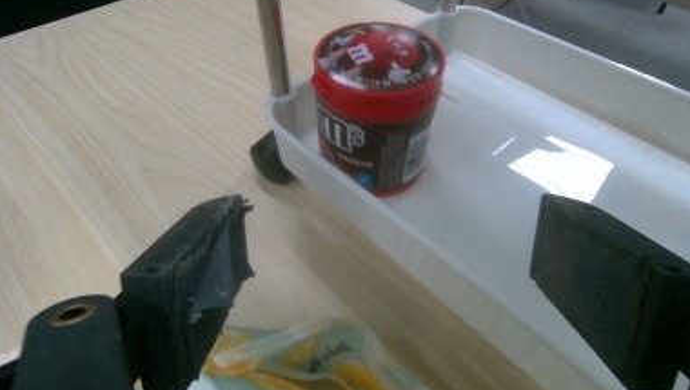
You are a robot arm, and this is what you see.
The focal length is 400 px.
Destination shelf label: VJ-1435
1. what depth is the round red-lidded chocolate candy tub at 378,109 at
~180 mm.
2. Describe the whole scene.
A round M&M's container with a red lid sits in the corner of a white tray that has metal posts and a black wheel or foot beneath it. The tray is on a light wood-grain surface, and a pale green and yellow package lies in the foreground. Two dark gripper fingers reach in from the left and right.
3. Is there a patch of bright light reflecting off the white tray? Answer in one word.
Yes
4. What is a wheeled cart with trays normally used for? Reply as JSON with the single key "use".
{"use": "holding and moving items from place to place"}
5. What's the z-distance of the surface at 102,127 from the camera?
~331 mm.
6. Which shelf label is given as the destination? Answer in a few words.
Shelf label VJ-1435
